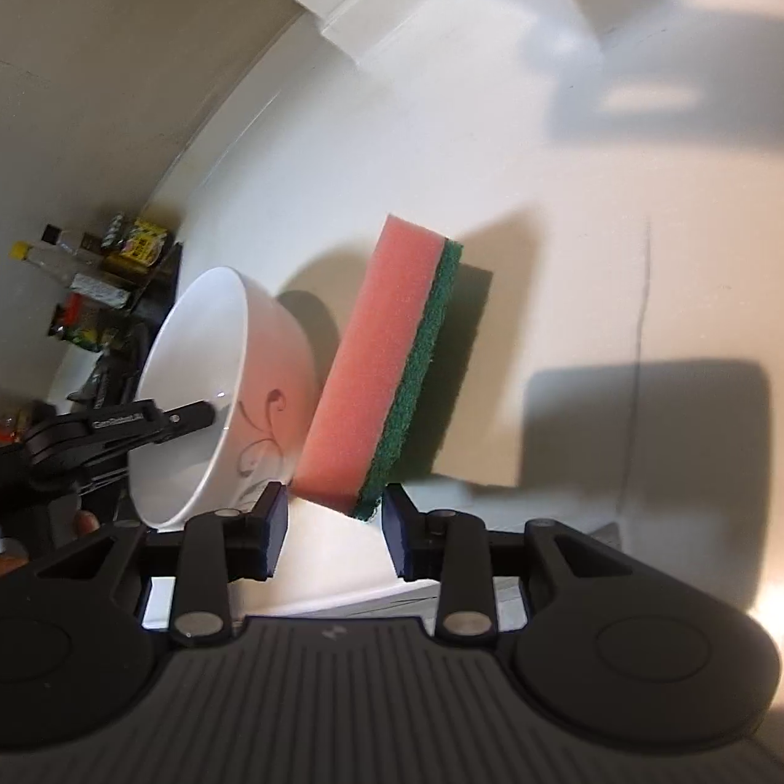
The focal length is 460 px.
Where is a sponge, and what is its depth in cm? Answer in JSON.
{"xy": [364, 410], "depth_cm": 14.9}
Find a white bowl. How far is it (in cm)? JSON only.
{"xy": [228, 347], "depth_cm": 33.0}
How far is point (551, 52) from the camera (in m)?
0.199
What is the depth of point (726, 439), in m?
0.107
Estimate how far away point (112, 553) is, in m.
0.073
